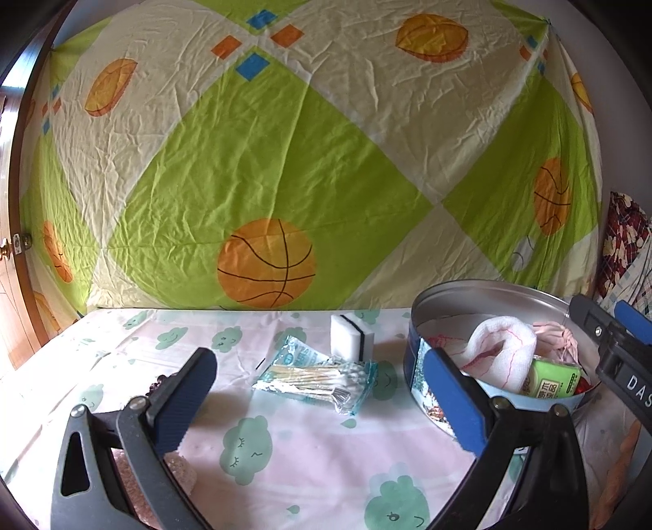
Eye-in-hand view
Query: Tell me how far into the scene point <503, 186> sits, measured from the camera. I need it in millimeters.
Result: I'd say 320mm.
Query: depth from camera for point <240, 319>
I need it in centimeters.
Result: 38.2cm.
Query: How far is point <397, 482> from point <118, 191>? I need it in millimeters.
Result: It's about 513mm.
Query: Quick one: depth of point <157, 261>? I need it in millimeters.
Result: Point <157, 261> sits about 341mm away.
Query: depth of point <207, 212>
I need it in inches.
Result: Close to 12.3in.
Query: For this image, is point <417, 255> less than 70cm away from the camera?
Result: yes
